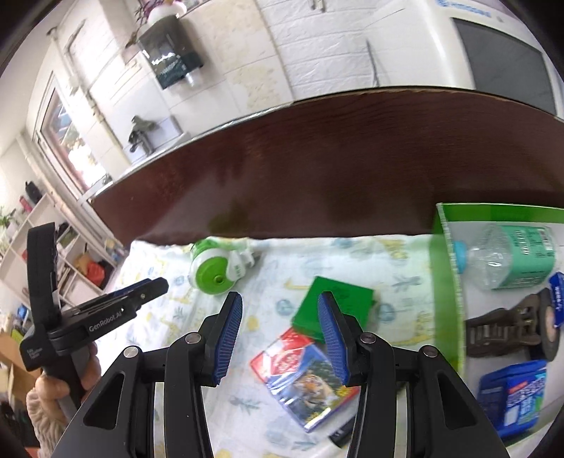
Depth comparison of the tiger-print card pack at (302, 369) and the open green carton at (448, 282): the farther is the tiger-print card pack.
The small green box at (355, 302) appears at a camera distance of 176mm.
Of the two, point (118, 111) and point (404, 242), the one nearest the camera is point (404, 242).
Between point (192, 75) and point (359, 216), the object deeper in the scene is point (192, 75).
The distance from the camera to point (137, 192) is 268mm.
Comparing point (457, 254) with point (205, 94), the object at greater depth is point (205, 94).
